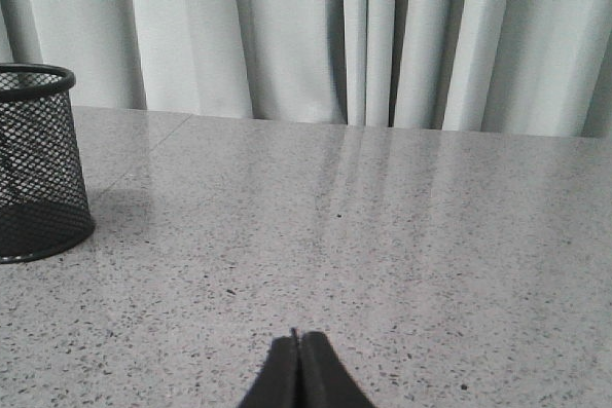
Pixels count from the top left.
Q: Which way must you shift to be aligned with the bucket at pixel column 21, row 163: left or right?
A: The bucket at pixel column 21, row 163? left.
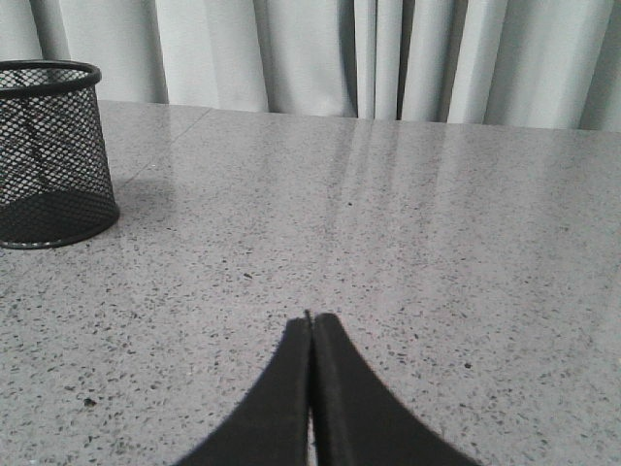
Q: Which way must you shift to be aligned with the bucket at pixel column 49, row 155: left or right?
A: The bucket at pixel column 49, row 155? left.
